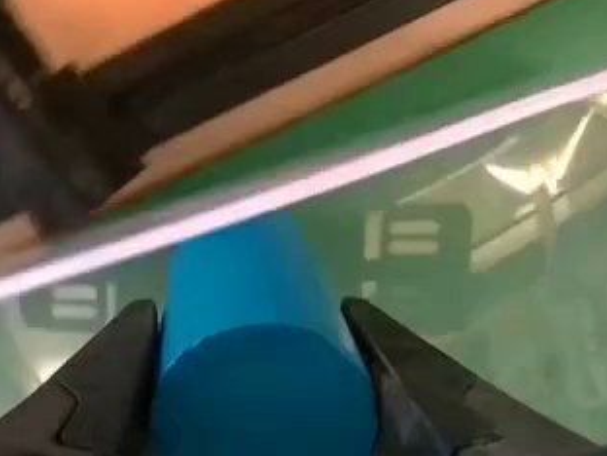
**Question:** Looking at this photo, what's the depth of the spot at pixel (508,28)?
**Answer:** 144 millimetres

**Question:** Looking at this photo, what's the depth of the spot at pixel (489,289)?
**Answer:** 151 millimetres

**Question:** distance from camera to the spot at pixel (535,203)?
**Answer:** 150 millimetres

